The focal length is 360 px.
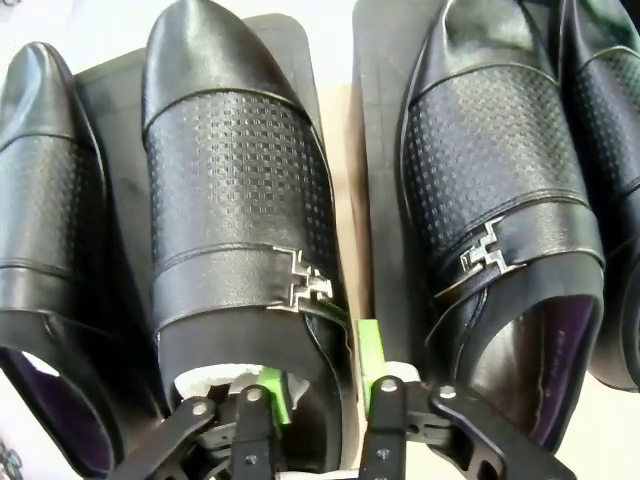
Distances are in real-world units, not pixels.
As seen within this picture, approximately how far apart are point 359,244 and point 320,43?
122mm

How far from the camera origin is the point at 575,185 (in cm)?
12.9

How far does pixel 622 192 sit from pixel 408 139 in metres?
0.123

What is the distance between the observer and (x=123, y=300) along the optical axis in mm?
206

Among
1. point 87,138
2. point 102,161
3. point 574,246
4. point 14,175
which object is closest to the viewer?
point 574,246

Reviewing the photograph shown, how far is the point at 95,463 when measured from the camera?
163 millimetres

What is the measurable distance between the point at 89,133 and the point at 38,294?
0.100 meters

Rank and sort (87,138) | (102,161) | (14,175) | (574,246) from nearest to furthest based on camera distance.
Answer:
(574,246), (14,175), (87,138), (102,161)

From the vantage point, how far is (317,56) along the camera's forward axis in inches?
7.51

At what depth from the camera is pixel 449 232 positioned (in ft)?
0.515

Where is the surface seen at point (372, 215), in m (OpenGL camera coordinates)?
(0.029, 0.017, -0.207)

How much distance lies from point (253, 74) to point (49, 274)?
137mm

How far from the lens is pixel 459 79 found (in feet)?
0.515

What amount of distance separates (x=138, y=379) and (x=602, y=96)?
0.324 meters

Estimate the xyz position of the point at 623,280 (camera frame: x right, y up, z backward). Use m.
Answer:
(0.160, -0.019, -0.145)

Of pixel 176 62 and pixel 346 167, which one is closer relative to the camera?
pixel 176 62

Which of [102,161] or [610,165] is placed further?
[102,161]

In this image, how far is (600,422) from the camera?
0.959 ft

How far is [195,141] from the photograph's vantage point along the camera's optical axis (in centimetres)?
13.9

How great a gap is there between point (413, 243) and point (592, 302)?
10.9 centimetres

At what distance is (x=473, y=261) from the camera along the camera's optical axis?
0.451 feet

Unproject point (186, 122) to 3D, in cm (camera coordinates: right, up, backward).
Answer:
(-5.8, 5.2, -14.0)

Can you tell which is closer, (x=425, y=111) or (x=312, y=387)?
(x=312, y=387)
